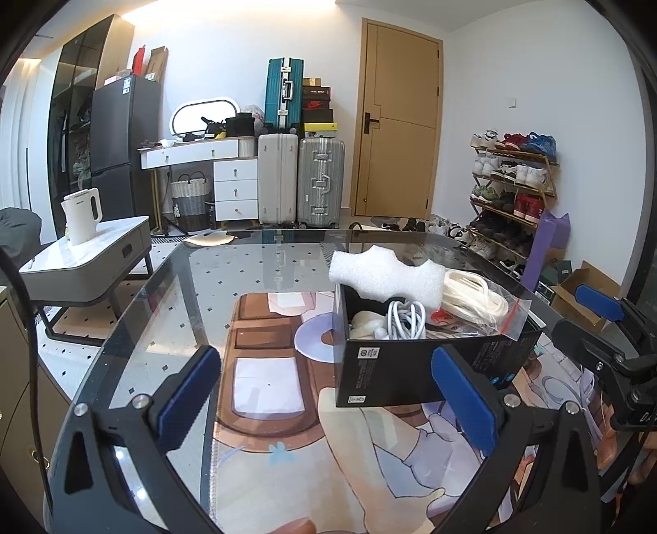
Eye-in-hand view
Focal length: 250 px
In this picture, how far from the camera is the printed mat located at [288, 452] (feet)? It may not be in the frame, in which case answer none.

0.5 feet

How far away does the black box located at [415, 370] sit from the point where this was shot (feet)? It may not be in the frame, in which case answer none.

0.5 feet

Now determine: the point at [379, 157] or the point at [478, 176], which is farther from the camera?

The point at [379, 157]

